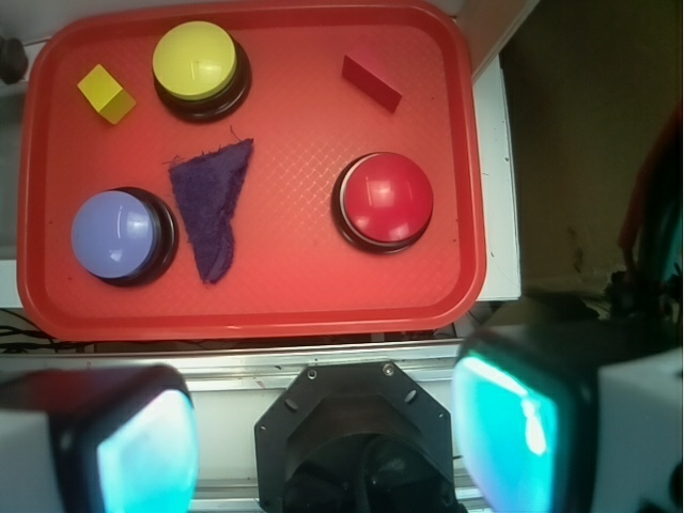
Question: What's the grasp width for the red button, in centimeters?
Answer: 7.8 cm

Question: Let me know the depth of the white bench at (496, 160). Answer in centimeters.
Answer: 32.8 cm

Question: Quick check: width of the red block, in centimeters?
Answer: 3.0 cm

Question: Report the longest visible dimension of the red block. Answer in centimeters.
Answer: 5.8 cm

